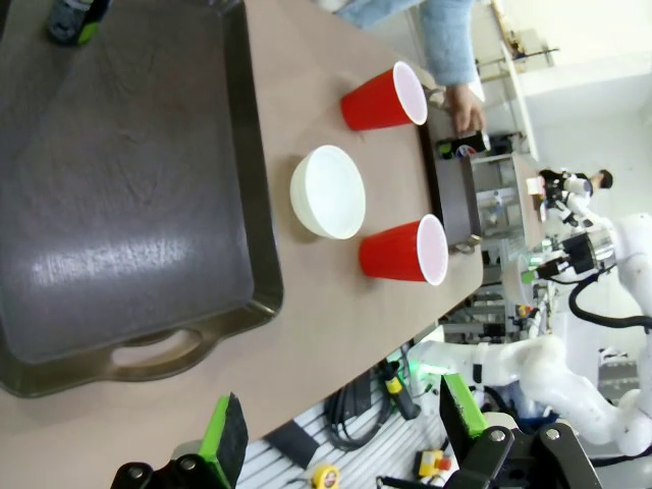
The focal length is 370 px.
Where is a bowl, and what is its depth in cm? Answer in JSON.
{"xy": [327, 187], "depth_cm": 43.7}
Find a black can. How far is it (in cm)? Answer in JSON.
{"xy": [73, 19], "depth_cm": 20.8}
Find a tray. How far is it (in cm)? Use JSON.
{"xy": [137, 233], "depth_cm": 29.2}
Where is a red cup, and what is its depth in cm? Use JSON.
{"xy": [390, 101], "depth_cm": 44.9}
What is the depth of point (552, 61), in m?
3.13
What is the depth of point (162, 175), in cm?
31.5
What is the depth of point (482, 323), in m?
2.46
